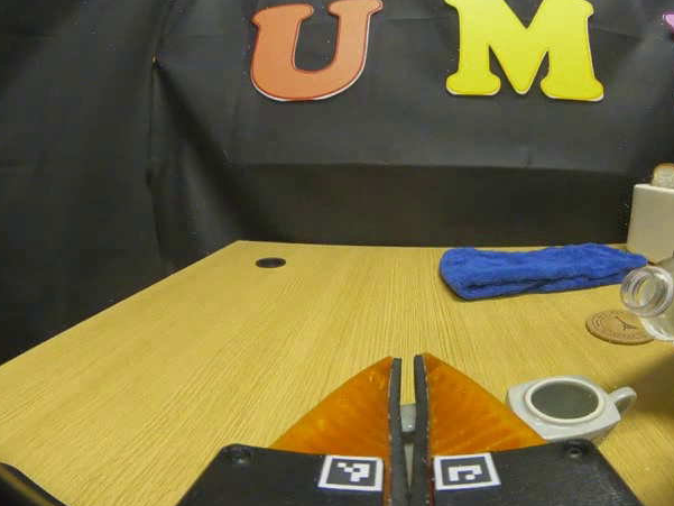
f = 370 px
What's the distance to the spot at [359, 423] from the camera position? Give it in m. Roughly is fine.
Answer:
0.10
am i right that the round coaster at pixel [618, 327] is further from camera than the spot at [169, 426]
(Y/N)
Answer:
Y
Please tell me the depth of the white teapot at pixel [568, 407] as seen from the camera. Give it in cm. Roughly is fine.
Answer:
15
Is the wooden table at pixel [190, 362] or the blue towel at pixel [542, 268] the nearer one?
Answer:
wooden table
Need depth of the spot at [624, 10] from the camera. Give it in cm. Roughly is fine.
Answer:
40
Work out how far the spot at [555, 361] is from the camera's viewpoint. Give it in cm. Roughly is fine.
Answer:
27
